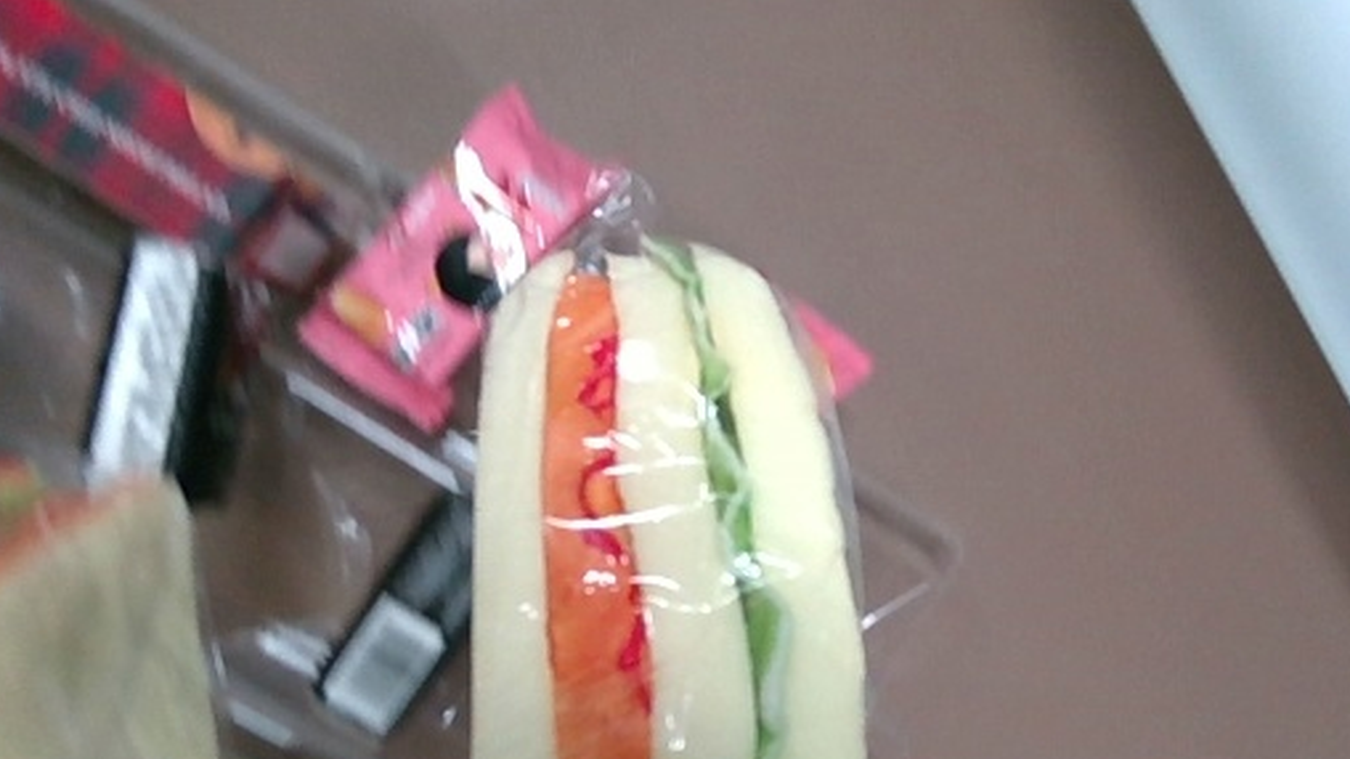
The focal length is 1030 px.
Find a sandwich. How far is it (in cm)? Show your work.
Pixel: (667, 595)
Endpoints: (475, 691), (862, 686)
Span in pixels = sqrt((862 - 475)^2 + (691 - 686)^2) = 387 px
Actual span: about 4.6 cm
Distance = focal length * actual span / span in pixels = 1030 * 4.6 / 387 = 12.2 cm
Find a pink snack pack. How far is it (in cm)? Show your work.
Pixel: (513, 189)
Endpoints: (359, 387), (562, 146)
Span in pixels = sqrt((562 - 359)^2 + (387 - 146)^2) = 315 px
Actual span: about 11.7 cm
Distance = focal length * actual span / span in pixels = 1030 * 11.7 / 315 = 38.3 cm
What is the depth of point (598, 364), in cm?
13.2
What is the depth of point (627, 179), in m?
0.441
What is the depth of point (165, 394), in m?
0.278
